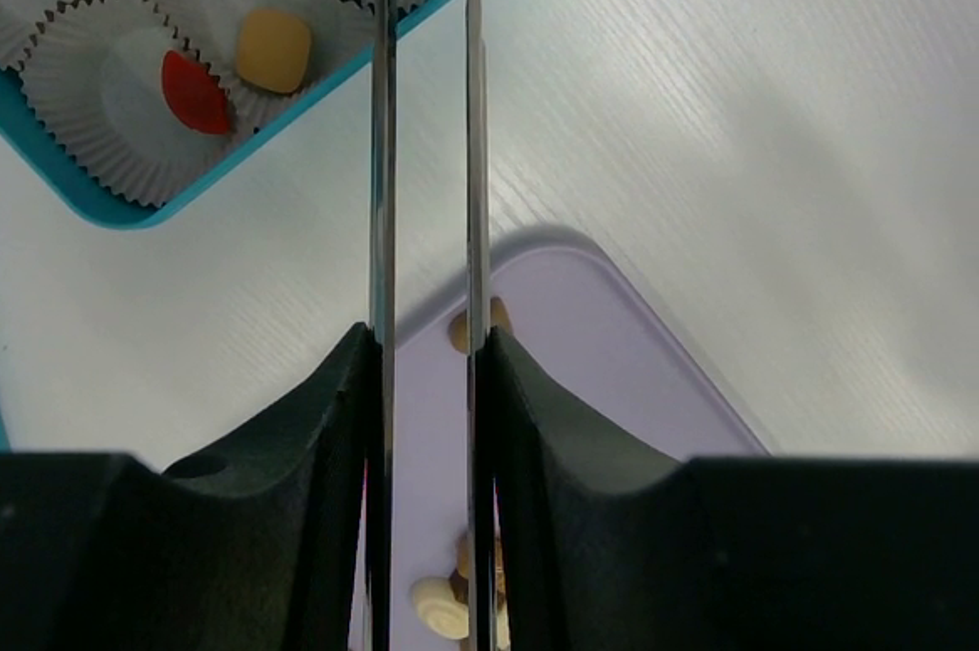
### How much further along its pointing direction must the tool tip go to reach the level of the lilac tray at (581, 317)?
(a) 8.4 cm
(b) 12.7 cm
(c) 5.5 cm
(a) 8.4 cm

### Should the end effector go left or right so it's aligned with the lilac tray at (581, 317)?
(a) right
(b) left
(a) right

